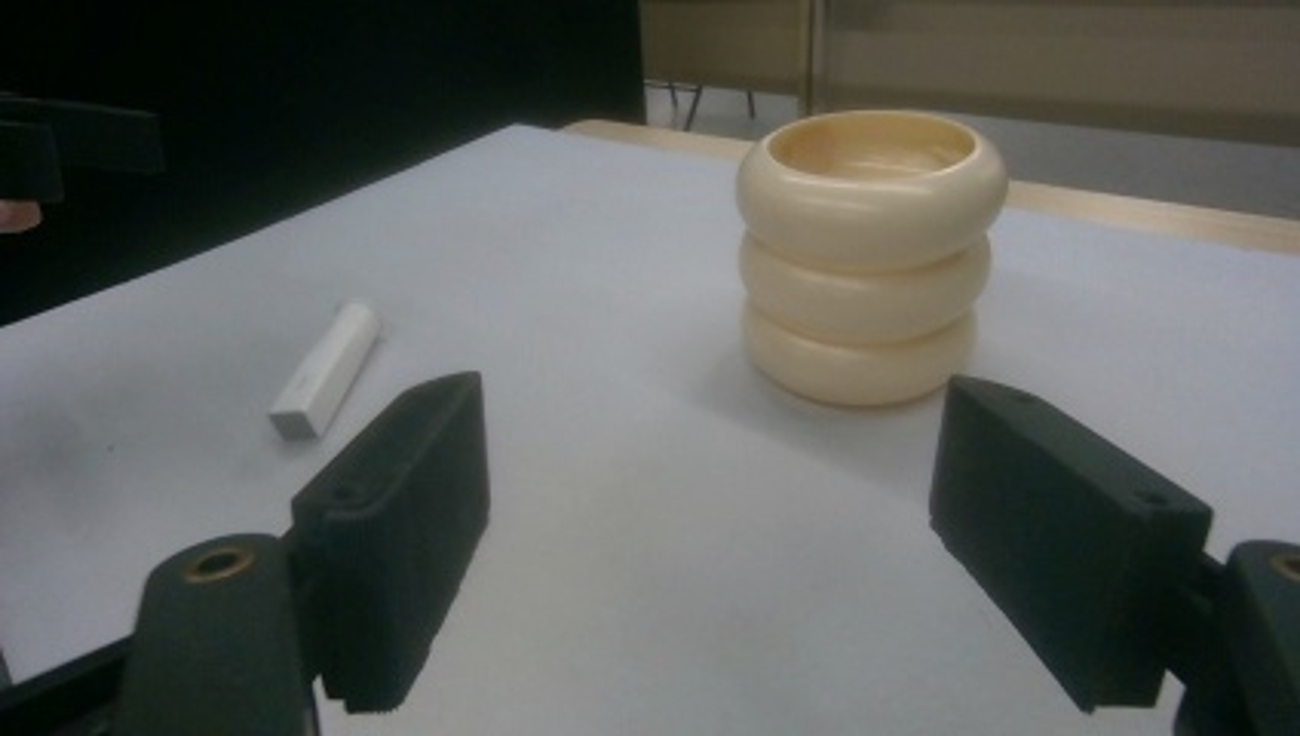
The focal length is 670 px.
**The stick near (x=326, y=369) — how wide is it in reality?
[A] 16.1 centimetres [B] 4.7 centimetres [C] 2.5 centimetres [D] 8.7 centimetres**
C

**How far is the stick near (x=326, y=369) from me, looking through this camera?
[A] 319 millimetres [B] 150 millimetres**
A

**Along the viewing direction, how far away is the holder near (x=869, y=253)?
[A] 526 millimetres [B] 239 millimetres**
B

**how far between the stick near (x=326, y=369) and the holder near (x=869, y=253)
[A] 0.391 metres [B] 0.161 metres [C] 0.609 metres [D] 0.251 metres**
D

